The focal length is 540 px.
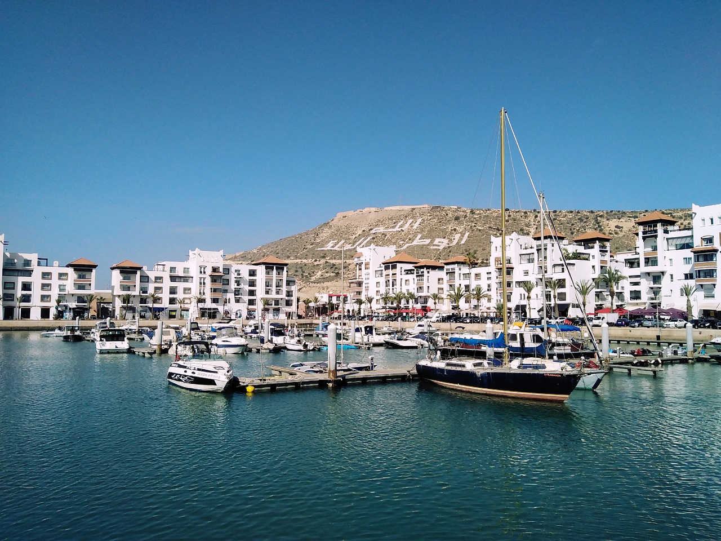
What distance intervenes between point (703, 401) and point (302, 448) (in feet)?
100.0

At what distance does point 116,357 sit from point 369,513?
57.2 metres

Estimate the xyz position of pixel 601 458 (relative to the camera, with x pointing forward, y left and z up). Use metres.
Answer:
(26.44, -11.80, -9.20)

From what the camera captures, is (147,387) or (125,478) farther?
(147,387)

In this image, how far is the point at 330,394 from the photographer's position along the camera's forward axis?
139 ft

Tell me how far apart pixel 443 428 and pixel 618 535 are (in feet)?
46.9

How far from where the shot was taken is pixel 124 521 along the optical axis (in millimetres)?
19219

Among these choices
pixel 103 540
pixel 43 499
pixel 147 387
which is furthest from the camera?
pixel 147 387

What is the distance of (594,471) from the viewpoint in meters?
24.5

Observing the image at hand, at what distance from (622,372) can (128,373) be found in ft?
161

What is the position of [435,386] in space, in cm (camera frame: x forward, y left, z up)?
(4541, -633, -979)

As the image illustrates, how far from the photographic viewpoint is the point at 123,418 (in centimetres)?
3388

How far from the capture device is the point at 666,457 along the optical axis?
1041 inches

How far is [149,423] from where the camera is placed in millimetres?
32844

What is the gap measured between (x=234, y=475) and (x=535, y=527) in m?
12.7

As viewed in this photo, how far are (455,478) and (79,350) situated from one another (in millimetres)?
68589

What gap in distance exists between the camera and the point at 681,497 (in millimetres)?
21469

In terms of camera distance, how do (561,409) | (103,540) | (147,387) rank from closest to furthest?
1. (103,540)
2. (561,409)
3. (147,387)

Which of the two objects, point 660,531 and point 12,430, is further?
point 12,430

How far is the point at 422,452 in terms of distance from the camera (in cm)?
2734

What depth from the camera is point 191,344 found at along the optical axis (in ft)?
155

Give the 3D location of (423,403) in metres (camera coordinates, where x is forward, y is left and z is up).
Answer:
(39.34, -4.58, -9.67)

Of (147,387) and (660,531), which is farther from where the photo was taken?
(147,387)
